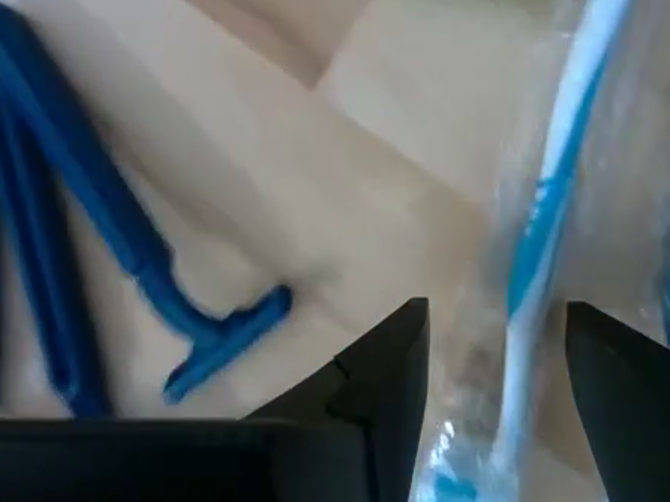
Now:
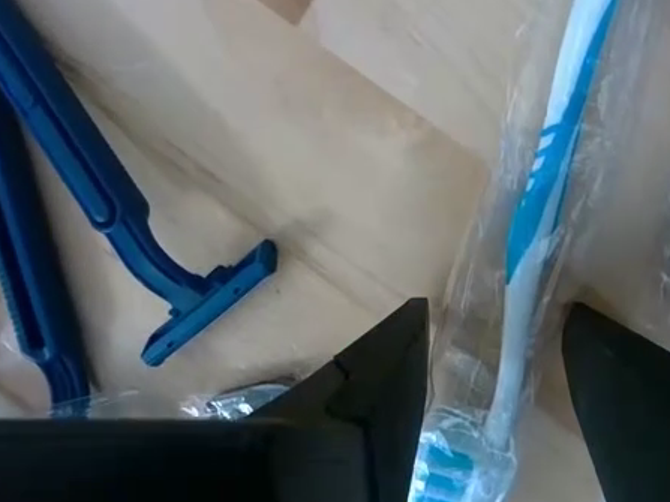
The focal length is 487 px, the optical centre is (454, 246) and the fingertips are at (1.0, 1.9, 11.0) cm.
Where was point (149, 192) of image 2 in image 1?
[174, 241]
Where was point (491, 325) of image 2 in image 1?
[494, 361]
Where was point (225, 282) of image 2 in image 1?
[244, 323]
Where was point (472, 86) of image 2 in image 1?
[472, 146]
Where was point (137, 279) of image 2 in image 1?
[161, 322]
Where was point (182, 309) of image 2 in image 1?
[202, 349]
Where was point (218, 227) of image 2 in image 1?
[238, 274]
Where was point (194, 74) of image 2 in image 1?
[219, 132]
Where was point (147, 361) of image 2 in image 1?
[167, 399]
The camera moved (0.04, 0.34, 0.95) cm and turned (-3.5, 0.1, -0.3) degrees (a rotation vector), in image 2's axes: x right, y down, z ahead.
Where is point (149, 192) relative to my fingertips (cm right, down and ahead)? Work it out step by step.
Match in image 1: (174, 241)
Lens distortion: small
Without the rotation = (174, 241) rotated by (3.5, -0.1, 0.3) degrees = (172, 210)
Parallax in x = 172 - 149 = 23 px
Pixels from centre = 172 - 454 = -282 px
Depth = (focal length · move right - pixels from centre · move ahead) / parallax = (487 · 0.04 - (-282) · 0.95) / 23 = (19.48 - (-267.9)) / 23 = 287.38 / 23 = 12.5 cm
Right of the camera = (x - centre x) · depth / focal length = (149 - 454) · 12.5 / 487 = -7.8 cm
Down from the camera = (y - centre y) · depth / focal length = (192 - 246) · 12.5 / 487 = -1.4 cm
From the fingertips = (right, down, depth) - fingertips = (-7.8, -1.4, 12.5) - (1.0, 1.9, 11.0) = (-8.8, -3.3, 1.5) cm
Between the fingers? no
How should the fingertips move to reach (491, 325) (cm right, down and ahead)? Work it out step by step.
Match in image 1: (494, 361)
Lens distortion: small
Without the rotation = (494, 361) rotated by (3.5, -0.1, 0.3) degrees = (492, 330)
Parallax in y = 330 - 325 = 5 px, too small to triangulate
Estimated depth ≈ 10.9 cm
Right of the camera = (x - centre x) · depth / focal length = (491 - 454) · 10.9 / 487 = 0.8 cm
Down from the camera = (y - centre y) · depth / focal length = (325 - 246) · 10.9 / 487 = 1.8 cm
From the fingertips = (right, down, depth) - fingertips = (0.8, 1.8, 10.9) - (1.0, 1.9, 11.0) = (-0.2, -0.1, -0.1) cm
Between the fingers? yes
